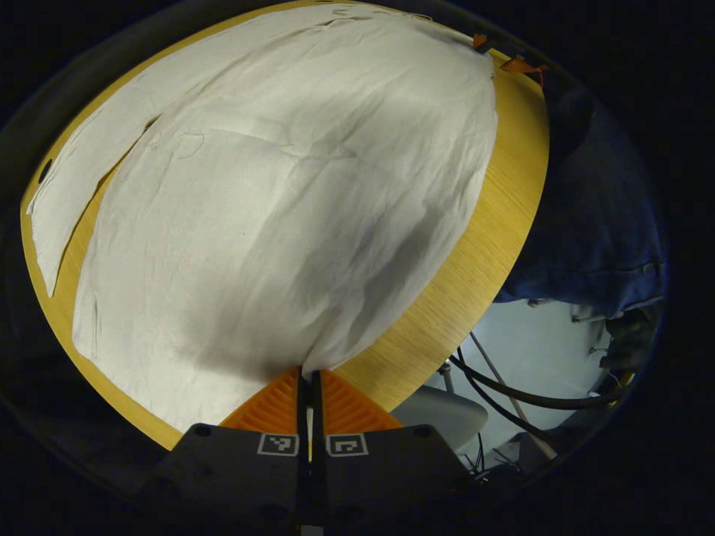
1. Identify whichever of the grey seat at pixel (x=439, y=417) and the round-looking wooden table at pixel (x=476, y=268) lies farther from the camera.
the grey seat
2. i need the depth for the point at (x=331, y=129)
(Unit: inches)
about 5.2 inches
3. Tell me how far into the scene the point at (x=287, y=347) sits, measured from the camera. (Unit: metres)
about 0.133 metres
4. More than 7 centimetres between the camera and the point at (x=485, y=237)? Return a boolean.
true
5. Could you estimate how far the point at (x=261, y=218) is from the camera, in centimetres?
about 12.8 centimetres
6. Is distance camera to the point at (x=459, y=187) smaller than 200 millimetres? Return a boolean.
true
